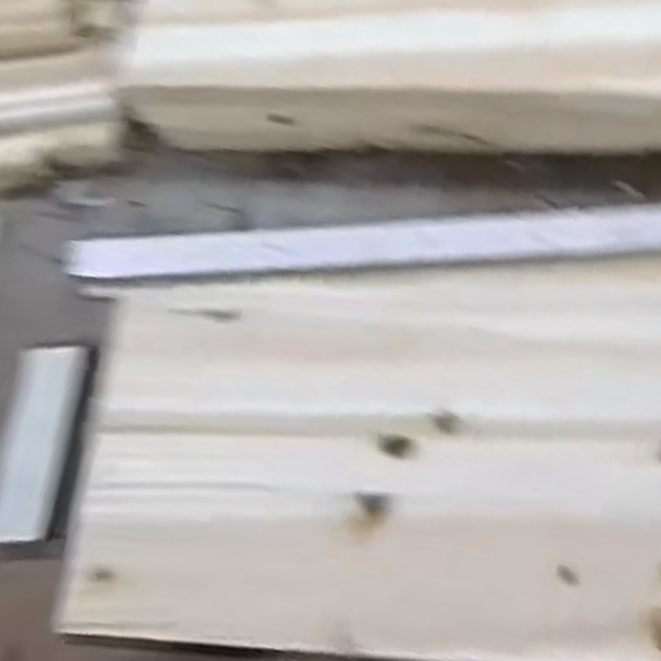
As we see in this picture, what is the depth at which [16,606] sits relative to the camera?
0.56m

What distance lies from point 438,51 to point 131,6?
0.21 meters

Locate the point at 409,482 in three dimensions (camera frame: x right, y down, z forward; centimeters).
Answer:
(4.7, 8.3, 50.8)

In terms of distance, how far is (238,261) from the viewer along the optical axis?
54.3cm

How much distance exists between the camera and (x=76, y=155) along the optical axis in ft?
2.02

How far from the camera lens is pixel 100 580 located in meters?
0.53

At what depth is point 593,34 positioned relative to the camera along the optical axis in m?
0.53

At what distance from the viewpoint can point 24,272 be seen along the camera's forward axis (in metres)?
0.61

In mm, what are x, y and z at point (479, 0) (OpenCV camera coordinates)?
(97, -216, 547)

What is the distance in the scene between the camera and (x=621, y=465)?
1.610 ft

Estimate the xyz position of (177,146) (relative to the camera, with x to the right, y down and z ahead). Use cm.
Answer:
(-9.7, -12.2, 58.7)

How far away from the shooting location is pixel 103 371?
0.56 meters

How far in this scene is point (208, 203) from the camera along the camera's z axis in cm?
60.2
